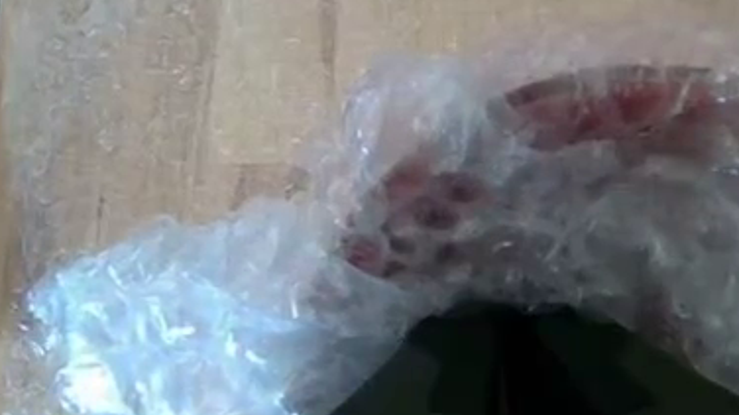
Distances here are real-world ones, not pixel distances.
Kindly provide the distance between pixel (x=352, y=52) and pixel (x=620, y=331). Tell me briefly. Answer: approx 0.148m
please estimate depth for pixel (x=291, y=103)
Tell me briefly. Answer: 0.206m, roughly.
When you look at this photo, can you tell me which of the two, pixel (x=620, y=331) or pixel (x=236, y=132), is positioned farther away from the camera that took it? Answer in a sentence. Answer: Pixel (x=236, y=132) is the farther one.
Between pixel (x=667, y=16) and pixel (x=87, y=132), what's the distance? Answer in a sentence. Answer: I get 0.193m.
